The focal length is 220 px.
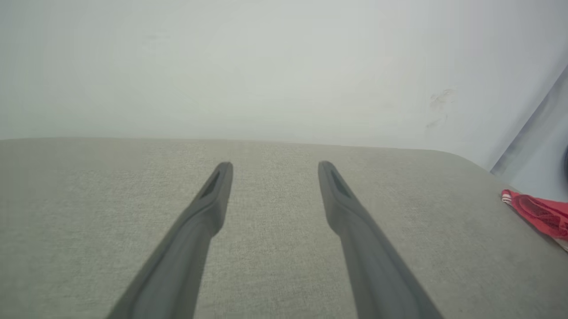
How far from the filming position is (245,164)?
0.370 metres

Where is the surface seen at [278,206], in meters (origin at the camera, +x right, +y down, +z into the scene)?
(-0.006, 0.075, 0.290)

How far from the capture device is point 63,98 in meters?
0.481

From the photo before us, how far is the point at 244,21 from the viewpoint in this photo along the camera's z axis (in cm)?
48.5

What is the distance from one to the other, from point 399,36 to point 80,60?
0.771 meters

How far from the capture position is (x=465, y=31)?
0.616m

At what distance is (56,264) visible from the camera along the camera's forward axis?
0.182m

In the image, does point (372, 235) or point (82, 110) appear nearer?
point (372, 235)

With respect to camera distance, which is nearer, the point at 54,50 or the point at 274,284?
the point at 274,284

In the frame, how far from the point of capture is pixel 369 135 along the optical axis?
2.371 ft

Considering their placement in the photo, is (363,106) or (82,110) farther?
(363,106)

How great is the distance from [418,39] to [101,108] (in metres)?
0.841

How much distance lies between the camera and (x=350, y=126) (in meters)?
0.690

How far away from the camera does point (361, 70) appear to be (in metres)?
0.605

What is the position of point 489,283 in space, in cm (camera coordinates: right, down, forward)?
(24.2, 15.8, 24.1)

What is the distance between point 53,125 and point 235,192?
21.48 inches

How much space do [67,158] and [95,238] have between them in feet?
0.635

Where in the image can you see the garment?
(539, 212)
